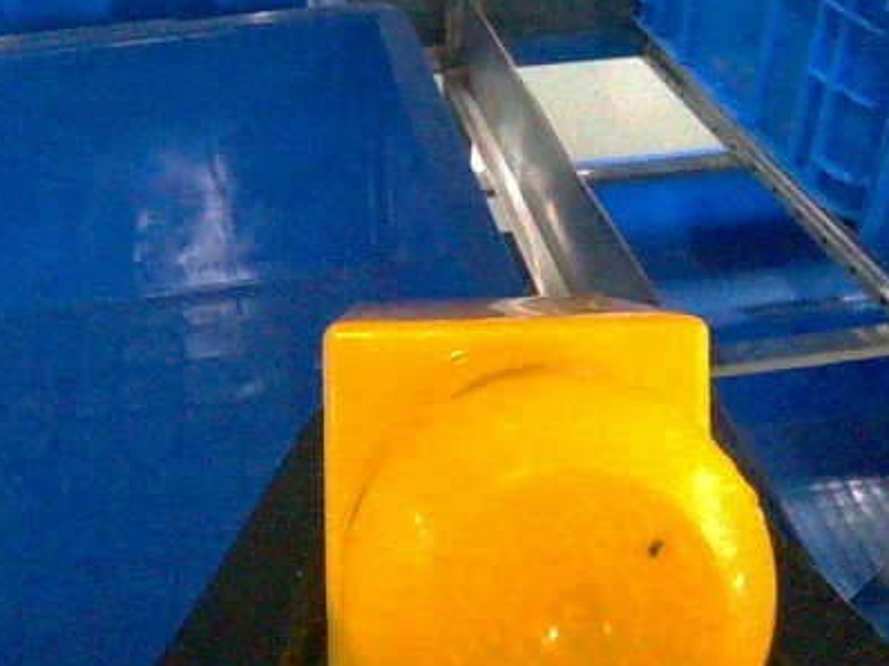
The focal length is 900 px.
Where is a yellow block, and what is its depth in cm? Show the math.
Pixel: (548, 548)
Opposite edges: (324, 531), (769, 531)
Size in pixels = 769 - 324 = 445 px
Physical size ≈ 3.2 cm
Distance from the camera = focal length × physical size / size in pixels = 900 × 3.2 / 445 = 6.5 cm
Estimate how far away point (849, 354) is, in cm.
57.7
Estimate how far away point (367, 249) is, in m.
0.549
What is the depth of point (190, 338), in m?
0.516
